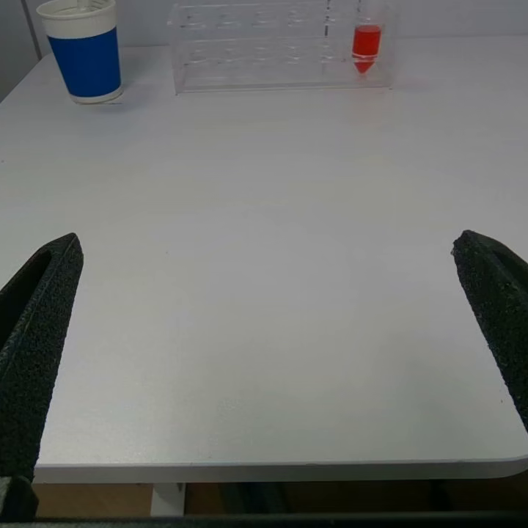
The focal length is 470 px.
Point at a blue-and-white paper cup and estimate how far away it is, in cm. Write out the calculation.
Position in the image: (80, 28)
Endpoints: (54, 53), (117, 48)
Size in pixels = √((117 − 54)² + (53 − 48)²) = 63 px
Physical size ≈ 6.5 cm
Distance from the camera = focal length × physical size / size in pixels = 470 × 6.5 / 63 = 48.5 cm
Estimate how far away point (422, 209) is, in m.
0.343
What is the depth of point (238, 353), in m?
0.256
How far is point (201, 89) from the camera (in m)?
0.528
